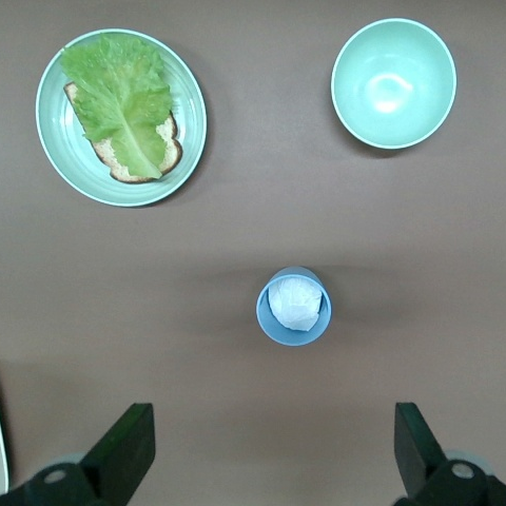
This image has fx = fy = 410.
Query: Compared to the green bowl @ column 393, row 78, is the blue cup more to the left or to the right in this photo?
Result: left
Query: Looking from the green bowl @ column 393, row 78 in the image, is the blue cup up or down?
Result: down
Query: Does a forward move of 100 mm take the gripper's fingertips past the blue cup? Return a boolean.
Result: false
